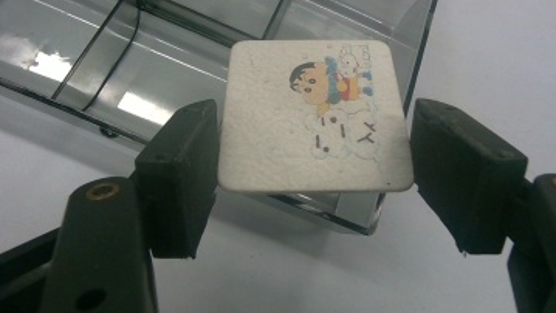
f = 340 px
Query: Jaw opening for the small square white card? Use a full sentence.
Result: A gripper closing on the small square white card needs an opening of about 50 millimetres.
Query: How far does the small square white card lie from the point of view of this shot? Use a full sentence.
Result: The small square white card is at a depth of 92 millimetres.
